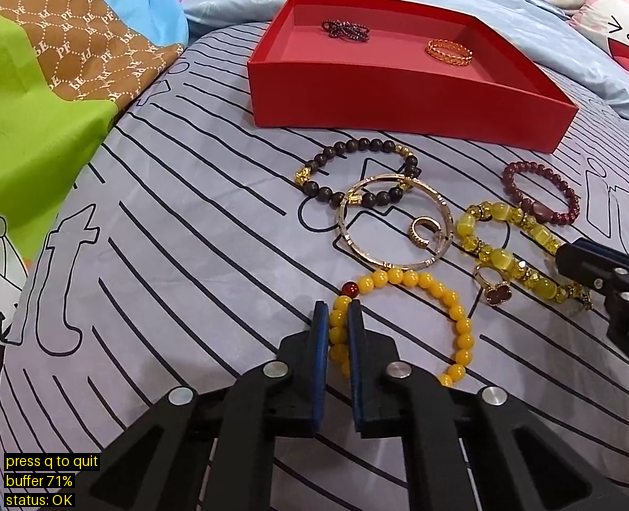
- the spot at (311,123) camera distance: 0.193 m
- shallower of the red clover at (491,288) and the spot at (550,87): The red clover at (491,288)
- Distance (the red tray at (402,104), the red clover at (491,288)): 0.123 m
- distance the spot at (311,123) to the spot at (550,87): 0.208 m
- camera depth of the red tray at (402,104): 0.174 m
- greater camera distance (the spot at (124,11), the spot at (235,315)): The spot at (124,11)
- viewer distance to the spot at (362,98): 0.172 m
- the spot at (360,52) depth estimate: 0.270 m
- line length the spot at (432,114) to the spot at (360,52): 0.152 m
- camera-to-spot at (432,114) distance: 0.178 m
